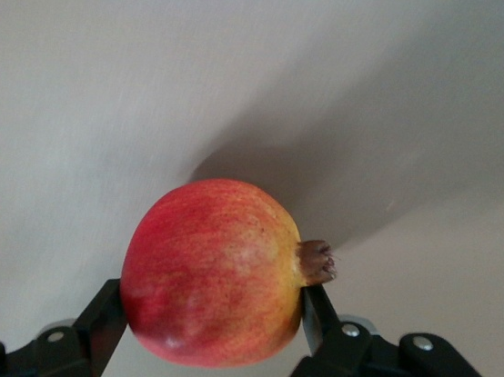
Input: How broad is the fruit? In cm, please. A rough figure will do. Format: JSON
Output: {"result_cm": 7}
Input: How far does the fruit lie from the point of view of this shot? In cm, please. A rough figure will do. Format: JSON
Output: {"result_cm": 12}
